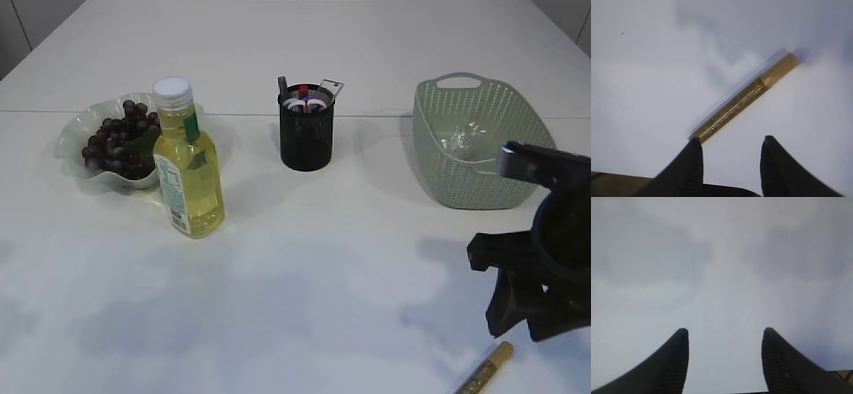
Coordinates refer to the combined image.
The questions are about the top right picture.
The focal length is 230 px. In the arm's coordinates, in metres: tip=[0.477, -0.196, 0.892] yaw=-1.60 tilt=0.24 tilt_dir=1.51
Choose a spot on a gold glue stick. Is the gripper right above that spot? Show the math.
Gold glue stick: at (744, 99)
Going straight down, the gripper lands at: (754, 80)
Gap right in the picture ≈ -0.008 m
Gap up in the picture ≈ -0.016 m
Picture right, in the arm's axes = (cos(yaw), sin(yaw)) = (cos(-1.60), sin(-1.60)) = (-0.029, -1.000)
Picture up, in the arm's axes = (-sin(yaw), cos(yaw)) = (1.000, -0.029)
Move = gap right × picture right + gap up × picture up = -0.008 × (-0.029, -1.000) + (-0.016) × (1.000, -0.029) = (-0.016, 0.008) m
New position = tip + move = (0.477, -0.196) + (-0.016, 0.008) = (0.461, -0.188) m
Length of the move = √((-0.016)² + 0.008²) = 0.018 m
Lined up (within 0.02 m)? 0.018 < 0.02, so yes
